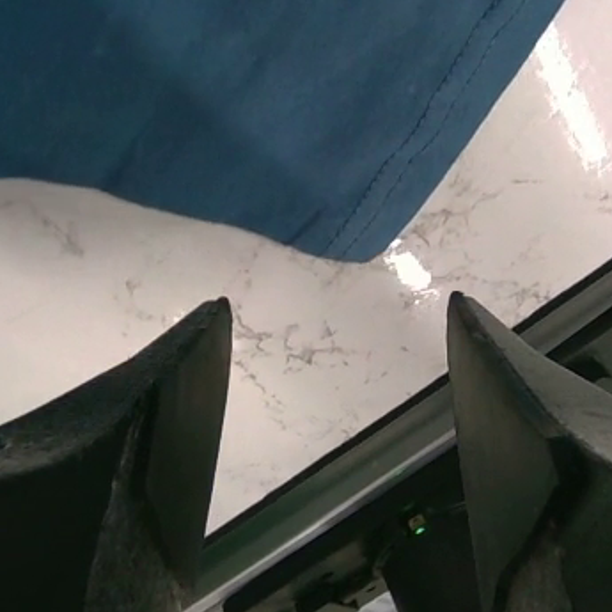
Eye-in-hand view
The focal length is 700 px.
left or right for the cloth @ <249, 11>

For the cloth @ <249, 11>, it's left.

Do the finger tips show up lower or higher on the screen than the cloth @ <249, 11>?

In the shot, the finger tips appear lower than the cloth @ <249, 11>.

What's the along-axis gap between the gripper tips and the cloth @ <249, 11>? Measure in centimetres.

Approximately 3.8 cm.

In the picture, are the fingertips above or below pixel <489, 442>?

The fingertips appear above pixel <489, 442> in the picture.

